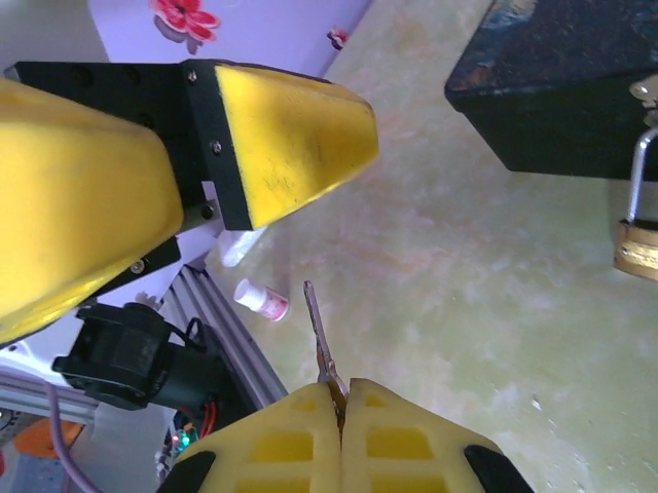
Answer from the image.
Between the spot at [327, 437] and the spot at [160, 287], the one that comes first in depth is the spot at [327, 437].
The spot at [488, 326] appears at a camera distance of 252mm.
Given the spot at [630, 250] and the spot at [328, 328], the farther one from the lens is the spot at [328, 328].
